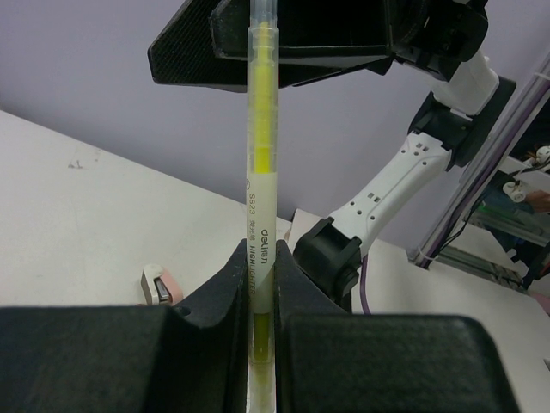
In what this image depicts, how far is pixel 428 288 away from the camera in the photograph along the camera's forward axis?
2.264 feet

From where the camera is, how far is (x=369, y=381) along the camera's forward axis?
1.28 inches

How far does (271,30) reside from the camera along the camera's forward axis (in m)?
0.101

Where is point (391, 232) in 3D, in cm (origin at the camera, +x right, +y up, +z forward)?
(25.6, -5.5, 77.0)

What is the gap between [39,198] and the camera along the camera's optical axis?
536 mm

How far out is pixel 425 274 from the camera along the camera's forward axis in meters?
0.738

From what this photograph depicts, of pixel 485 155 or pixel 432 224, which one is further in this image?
pixel 432 224

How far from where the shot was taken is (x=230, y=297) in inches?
3.37

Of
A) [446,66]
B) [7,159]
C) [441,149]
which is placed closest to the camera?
[446,66]

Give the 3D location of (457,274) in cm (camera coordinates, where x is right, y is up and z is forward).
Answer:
(41.9, -15.6, 78.6)

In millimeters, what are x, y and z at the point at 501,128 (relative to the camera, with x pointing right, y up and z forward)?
(402, 146, 602)

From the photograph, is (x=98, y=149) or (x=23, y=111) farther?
(x=23, y=111)

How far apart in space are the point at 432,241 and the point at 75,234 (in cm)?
67.9

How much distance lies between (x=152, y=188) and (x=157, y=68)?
0.582 metres

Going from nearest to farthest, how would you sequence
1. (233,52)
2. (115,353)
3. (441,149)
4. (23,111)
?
(115,353) < (233,52) < (441,149) < (23,111)

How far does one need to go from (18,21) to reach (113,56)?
0.673 feet

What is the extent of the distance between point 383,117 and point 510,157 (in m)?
0.252

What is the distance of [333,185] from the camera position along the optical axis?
74.2 centimetres

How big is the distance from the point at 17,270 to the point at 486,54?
0.799 metres

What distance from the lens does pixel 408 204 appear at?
0.731 metres

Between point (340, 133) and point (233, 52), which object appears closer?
point (233, 52)

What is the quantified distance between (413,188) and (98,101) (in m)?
0.678

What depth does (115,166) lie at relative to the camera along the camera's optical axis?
690 mm
